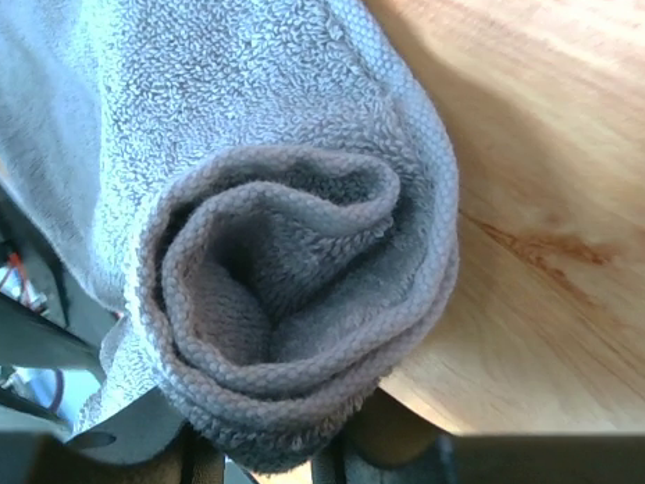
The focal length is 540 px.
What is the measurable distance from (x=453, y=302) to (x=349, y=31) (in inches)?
2.34

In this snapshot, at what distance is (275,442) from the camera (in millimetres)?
82

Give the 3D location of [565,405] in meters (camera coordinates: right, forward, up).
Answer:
(0.046, 0.106, -0.031)

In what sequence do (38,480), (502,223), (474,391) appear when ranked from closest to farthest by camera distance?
1. (38,480)
2. (502,223)
3. (474,391)

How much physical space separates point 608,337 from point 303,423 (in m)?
0.052

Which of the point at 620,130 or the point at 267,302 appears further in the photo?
the point at 267,302

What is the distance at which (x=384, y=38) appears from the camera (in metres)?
0.098

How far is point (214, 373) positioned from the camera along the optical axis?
82mm

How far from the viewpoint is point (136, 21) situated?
0.421 ft

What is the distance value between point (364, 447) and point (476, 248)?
0.176 feet

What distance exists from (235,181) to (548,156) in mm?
53

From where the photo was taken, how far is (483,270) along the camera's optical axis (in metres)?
0.110

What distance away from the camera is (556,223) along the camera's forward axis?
3.75 inches

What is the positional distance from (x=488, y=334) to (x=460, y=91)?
49mm

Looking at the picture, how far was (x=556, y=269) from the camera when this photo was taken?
0.098 metres

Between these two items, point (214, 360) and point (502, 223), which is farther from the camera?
point (502, 223)

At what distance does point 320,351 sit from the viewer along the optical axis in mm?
97

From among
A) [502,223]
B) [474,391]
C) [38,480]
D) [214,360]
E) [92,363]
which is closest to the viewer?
[38,480]

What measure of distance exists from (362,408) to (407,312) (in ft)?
0.059

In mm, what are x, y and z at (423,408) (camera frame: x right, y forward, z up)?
(26, 140, -43)

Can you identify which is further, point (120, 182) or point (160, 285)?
point (120, 182)

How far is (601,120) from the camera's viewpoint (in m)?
0.084

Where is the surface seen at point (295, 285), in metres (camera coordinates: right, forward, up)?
(-0.005, 0.106, -0.009)
